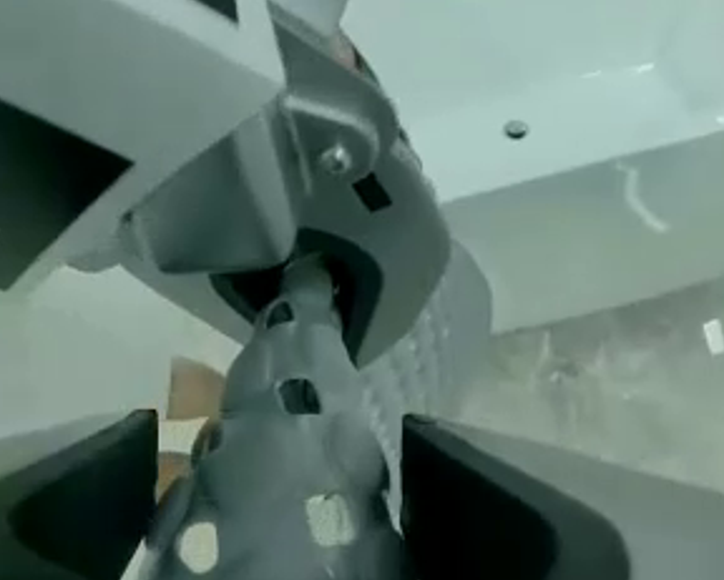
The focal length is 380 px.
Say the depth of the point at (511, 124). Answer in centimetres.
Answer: approximately 88.5 cm
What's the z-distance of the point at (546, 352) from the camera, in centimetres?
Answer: approximately 85.1 cm
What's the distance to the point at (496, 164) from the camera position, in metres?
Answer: approximately 0.892 m
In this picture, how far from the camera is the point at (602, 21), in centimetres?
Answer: approximately 74.4 cm
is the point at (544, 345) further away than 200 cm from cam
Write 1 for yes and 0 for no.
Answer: 0
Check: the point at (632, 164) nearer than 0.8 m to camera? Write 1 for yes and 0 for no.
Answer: 1
